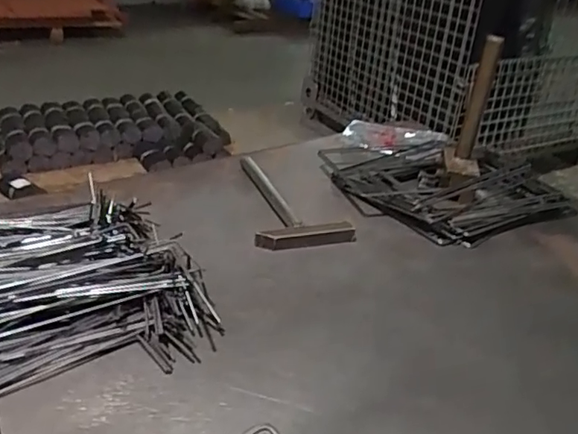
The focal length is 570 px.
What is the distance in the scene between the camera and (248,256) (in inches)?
27.21

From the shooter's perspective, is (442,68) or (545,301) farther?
(442,68)

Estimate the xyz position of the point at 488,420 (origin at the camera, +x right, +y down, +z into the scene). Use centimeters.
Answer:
(17.4, 17.7, 49.9)

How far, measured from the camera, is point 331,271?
668 millimetres

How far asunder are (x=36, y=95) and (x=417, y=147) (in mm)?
2004

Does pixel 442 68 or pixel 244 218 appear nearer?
pixel 244 218

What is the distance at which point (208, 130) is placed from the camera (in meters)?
2.150

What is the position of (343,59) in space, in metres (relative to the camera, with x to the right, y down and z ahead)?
(0.224, -0.655, 2.381)

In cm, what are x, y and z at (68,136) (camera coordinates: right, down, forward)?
(-81.9, -29.8, 213.3)

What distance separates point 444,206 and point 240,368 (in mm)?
384

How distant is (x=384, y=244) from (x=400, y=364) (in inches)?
8.04

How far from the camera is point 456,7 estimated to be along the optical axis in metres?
1.777

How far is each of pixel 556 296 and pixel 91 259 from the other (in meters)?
0.503

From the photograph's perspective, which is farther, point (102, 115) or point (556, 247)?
point (102, 115)

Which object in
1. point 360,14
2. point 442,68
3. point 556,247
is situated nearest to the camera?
point 556,247

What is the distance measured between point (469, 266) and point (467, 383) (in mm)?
187

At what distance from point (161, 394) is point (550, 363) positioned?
376 mm

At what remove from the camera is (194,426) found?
0.472 m

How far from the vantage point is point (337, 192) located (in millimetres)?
841

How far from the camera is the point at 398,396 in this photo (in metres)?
0.514

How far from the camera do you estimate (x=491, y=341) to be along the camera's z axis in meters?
0.585

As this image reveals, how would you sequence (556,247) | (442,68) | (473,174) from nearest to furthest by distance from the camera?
(556,247), (473,174), (442,68)

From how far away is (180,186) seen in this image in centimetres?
85.4
